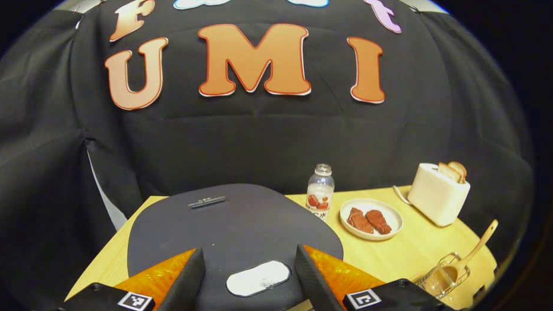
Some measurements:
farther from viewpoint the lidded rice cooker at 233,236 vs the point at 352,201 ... The point at 352,201
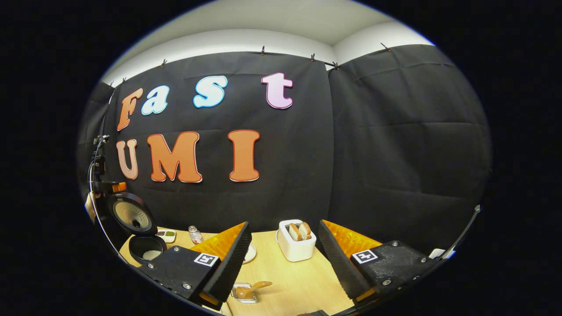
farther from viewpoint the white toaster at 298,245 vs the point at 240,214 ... The point at 240,214
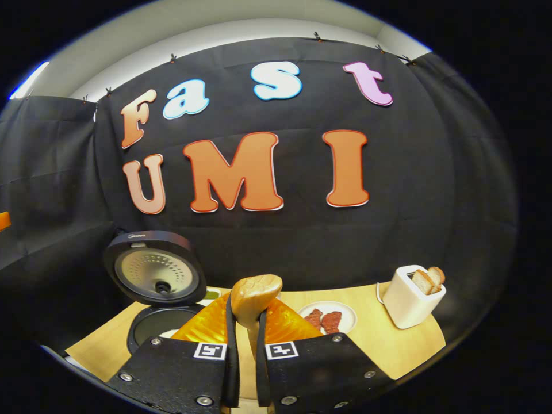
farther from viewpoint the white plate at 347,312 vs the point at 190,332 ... The white plate at 347,312
